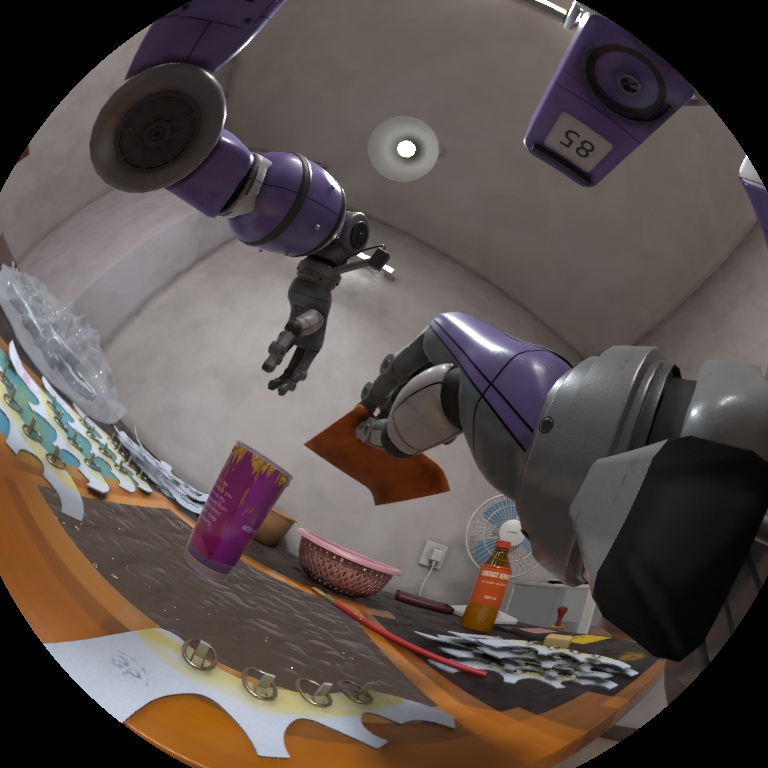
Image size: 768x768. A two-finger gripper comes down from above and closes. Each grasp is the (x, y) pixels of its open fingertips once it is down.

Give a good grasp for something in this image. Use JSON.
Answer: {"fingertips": [[304, 675], [328, 722]]}

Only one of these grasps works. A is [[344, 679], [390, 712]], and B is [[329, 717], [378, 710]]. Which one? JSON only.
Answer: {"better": "A", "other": "misses"}

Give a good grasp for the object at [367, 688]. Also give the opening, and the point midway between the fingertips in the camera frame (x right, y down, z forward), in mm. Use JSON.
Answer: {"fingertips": [[340, 699], [378, 691]], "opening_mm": 37, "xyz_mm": [-14, 193, 74]}

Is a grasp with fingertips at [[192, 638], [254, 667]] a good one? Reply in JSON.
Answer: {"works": false, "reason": "misses"}

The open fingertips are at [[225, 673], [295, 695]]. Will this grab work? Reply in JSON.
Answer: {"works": true}

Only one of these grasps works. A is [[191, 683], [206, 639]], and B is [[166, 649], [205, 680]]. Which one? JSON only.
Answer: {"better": "A", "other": "slips"}

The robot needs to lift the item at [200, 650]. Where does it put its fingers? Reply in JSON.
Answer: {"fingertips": [[172, 643], [224, 672]]}

